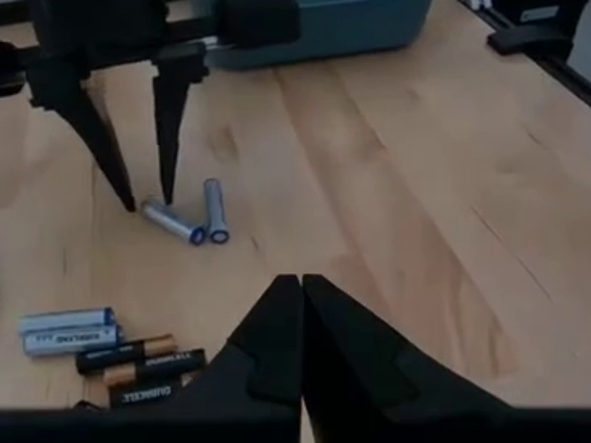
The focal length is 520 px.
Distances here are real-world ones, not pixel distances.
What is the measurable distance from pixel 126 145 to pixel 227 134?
6.8cm

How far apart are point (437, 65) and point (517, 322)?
0.233m

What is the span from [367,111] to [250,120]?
0.268 feet

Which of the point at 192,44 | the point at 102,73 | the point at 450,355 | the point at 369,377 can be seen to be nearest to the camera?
the point at 369,377

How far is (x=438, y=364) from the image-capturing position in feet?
0.228

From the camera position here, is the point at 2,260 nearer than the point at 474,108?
Yes

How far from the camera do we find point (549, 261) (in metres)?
0.273

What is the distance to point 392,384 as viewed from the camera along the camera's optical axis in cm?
6.4

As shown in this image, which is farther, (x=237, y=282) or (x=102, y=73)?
(x=102, y=73)

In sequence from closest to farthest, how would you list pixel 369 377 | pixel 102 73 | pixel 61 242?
1. pixel 369 377
2. pixel 61 242
3. pixel 102 73

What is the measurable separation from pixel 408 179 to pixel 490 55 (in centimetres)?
17.0

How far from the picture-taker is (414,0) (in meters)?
0.387

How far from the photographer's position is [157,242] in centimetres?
27.8

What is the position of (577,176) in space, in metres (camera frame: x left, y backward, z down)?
(-0.163, -0.318, -0.027)

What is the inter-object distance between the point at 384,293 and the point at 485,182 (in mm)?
106

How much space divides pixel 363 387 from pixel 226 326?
0.184 meters

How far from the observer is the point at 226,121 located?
0.357 meters

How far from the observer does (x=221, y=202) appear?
29.1 cm

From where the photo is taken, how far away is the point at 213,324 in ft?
0.795

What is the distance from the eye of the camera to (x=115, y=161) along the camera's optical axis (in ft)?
0.885

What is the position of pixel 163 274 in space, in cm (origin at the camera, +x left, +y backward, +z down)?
(6.8, -26.3, 2.7)

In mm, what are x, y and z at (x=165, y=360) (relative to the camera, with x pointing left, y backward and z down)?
(56, -218, 59)
